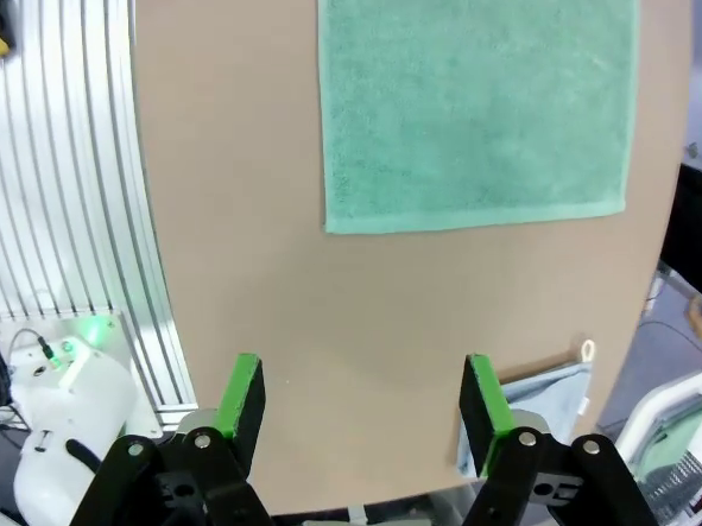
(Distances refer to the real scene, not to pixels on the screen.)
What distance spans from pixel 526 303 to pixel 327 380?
0.24 meters

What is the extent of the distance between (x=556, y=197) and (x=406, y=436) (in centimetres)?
34.3

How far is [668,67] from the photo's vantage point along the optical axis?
1.198 ft

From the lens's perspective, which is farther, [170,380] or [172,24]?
[170,380]

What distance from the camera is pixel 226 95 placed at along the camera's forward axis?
317 mm

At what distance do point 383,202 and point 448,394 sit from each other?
0.26 metres

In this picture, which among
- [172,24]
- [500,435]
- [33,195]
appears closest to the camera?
[500,435]

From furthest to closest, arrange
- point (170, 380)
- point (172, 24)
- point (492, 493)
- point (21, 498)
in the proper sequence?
point (170, 380)
point (21, 498)
point (172, 24)
point (492, 493)

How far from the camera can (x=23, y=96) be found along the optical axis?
38.4cm

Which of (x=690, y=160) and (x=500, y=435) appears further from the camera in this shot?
(x=690, y=160)

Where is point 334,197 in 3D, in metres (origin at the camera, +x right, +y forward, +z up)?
(-0.014, 0.371, 0.057)

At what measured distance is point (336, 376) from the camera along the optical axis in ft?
1.50

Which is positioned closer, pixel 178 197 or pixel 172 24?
pixel 172 24

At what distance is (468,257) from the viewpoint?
16.58 inches

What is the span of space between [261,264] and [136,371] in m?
0.33

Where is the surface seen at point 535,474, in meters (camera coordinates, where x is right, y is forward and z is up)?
(0.042, 0.083, -0.048)

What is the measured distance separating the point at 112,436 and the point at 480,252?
50.6 centimetres

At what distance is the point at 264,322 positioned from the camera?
0.41 meters

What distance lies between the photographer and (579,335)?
508mm

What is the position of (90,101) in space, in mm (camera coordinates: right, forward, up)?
(-300, 410, 187)

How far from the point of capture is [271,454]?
1.627 ft

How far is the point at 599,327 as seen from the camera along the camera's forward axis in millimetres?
510

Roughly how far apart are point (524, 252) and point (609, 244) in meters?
0.13
